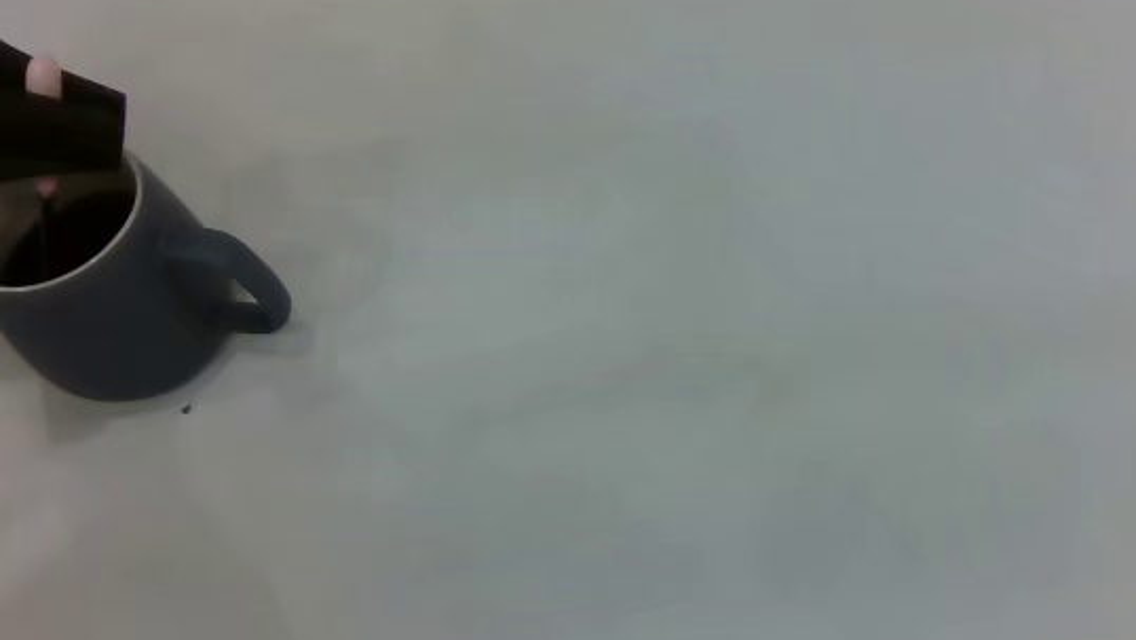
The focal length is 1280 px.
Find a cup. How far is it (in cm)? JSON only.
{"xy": [119, 296], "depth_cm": 51.2}
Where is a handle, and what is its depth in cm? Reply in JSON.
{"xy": [214, 250], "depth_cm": 53.6}
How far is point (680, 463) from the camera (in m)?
0.53
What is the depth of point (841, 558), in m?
0.51
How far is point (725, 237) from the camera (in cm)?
59.0
